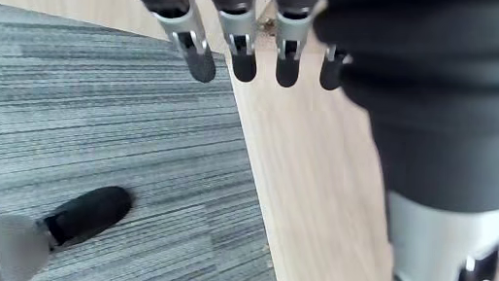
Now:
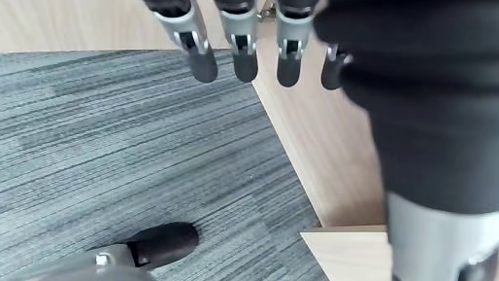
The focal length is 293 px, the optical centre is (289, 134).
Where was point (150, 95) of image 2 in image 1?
[123, 79]
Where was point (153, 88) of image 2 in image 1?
[129, 73]
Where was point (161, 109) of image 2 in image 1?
[131, 95]
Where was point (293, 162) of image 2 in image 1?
[256, 181]
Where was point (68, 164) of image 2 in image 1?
[13, 129]
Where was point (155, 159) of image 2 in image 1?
[110, 145]
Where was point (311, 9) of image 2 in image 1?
on the gripper
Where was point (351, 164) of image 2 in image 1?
[315, 196]
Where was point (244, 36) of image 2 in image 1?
on the gripper
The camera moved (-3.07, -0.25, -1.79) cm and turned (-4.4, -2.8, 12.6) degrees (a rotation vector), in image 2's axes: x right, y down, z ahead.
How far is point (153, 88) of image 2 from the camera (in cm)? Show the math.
In image 1: (129, 73)
Lens distortion: small
Without the rotation = (129, 73) rotated by (4.4, 2.8, -12.6) degrees = (133, 86)
Disparity in x = 133 − 153 = -20 px
Pixels from centre = 133 − 289 = -156 px
Depth = (focal length × move right − pixels from centre × move ahead) / disparity = (293 × (-3.07) − (-156) × (-1.79)) / (-20) = (-899.51 − 279.24) / (-20) = -1178.75 / (-20) = 58.9 cm
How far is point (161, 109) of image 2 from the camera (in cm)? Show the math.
In image 1: (131, 95)
Lens distortion: small
Without the rotation = (131, 95) rotated by (4.4, 2.8, -12.6) degrees = (141, 107)
Disparity in x = 141 − 161 = -20 px
Pixels from centre = 141 − 289 = -148 px
Depth = (focal length × move right − pixels from centre × move ahead) / disparity = (293 × (-3.07) − (-148) × (-1.79)) / (-20) = (-899.51 − 264.92) / (-20) = -1164.43 / (-20) = 58.2 cm
